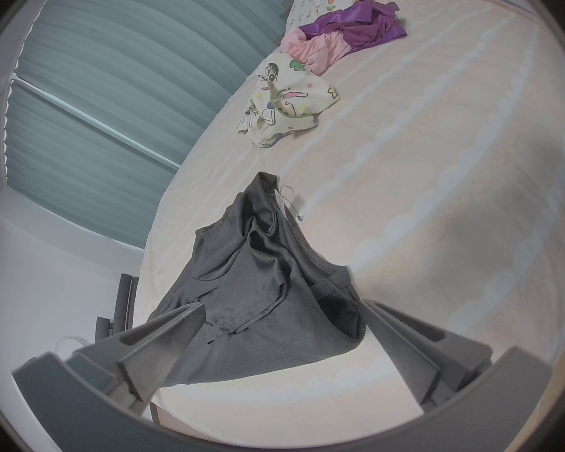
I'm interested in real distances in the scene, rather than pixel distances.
As the crow flies, pixel <128, 163> to pixel <154, 177> is 11.9 inches.
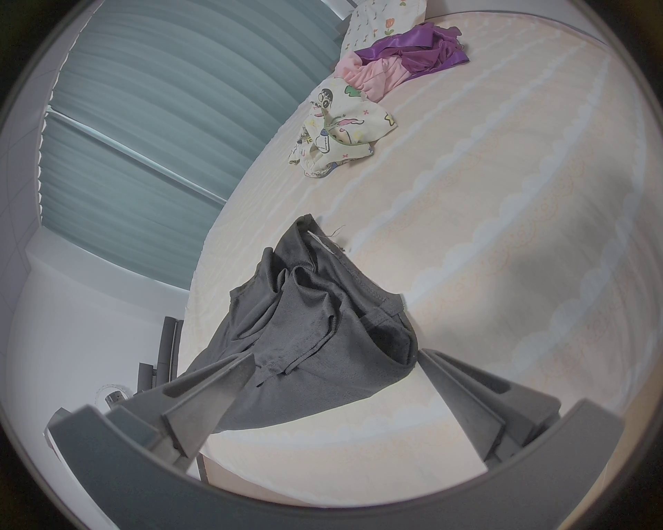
As the crow flies, pixel <381, 378> to pixel <378, 289> is 2.7 inches.
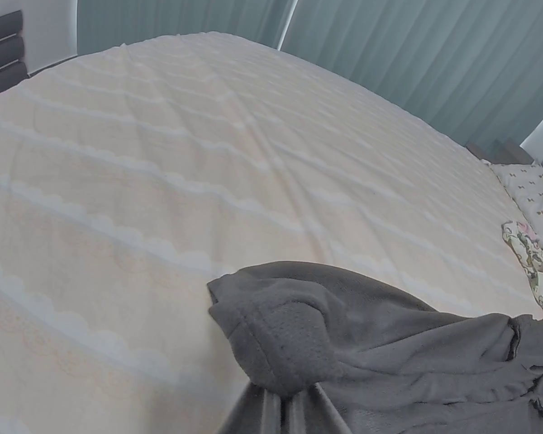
As the crow flies, pixel <279, 161> to pixel <420, 107> is 59.7 inches.
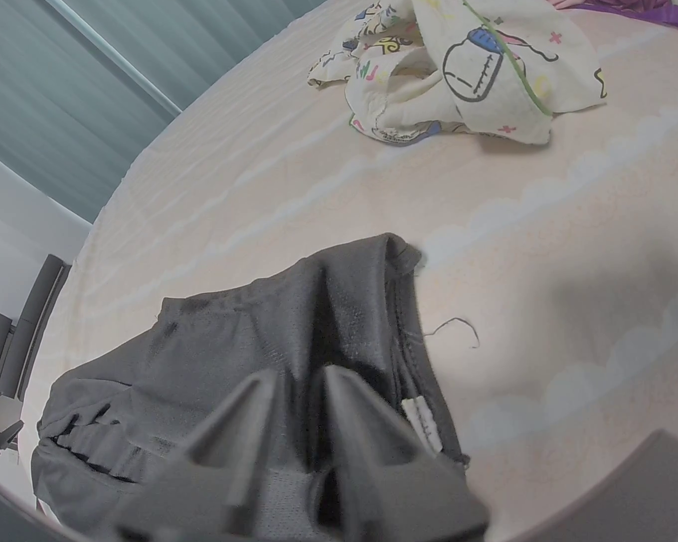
As the crow flies, pixel <145, 53> to pixel <172, 197> is 51.7 inches.
